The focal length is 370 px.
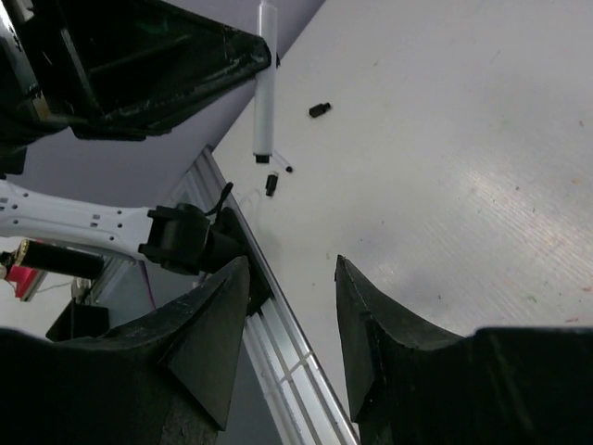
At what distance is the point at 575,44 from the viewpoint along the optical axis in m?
0.346

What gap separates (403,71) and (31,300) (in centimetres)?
149.8

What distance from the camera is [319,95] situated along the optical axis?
574mm

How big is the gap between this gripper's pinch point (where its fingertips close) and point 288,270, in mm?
356

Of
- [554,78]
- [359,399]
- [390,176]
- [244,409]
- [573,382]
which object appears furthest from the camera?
[244,409]

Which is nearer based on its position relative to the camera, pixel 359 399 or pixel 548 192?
pixel 359 399

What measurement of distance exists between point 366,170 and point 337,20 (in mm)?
303

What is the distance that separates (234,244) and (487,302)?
353 mm

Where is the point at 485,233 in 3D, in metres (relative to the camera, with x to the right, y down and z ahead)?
(0.174, 0.012, 0.346)

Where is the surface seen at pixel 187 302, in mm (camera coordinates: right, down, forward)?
(-31, 22, 98)

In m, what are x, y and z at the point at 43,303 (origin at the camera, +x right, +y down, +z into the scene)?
(-0.909, 0.288, 1.255)

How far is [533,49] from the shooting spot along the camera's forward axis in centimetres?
37.2

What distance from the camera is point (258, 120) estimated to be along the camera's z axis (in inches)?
6.91

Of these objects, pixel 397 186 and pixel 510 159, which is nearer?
pixel 510 159

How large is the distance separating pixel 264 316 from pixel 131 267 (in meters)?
0.465

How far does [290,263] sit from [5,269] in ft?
3.834

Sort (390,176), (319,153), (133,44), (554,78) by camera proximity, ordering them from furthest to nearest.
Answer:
(319,153) → (390,176) → (554,78) → (133,44)

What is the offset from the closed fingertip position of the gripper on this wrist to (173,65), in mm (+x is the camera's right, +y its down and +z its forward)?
(-57, -93, 23)

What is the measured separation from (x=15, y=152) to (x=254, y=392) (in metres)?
0.382

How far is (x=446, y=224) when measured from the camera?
0.375 m

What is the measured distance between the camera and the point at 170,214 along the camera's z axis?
18.19 inches

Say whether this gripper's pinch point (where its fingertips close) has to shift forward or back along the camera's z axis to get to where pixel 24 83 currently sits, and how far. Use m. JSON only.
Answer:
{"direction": "forward", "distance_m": 0.020}

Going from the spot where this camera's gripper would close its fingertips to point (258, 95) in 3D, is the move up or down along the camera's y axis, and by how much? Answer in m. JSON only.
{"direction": "up", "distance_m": 0.079}

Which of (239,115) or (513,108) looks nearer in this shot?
(513,108)

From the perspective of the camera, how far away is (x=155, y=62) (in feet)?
0.563

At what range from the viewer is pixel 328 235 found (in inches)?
18.65

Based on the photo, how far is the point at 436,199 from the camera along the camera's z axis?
1.282 feet
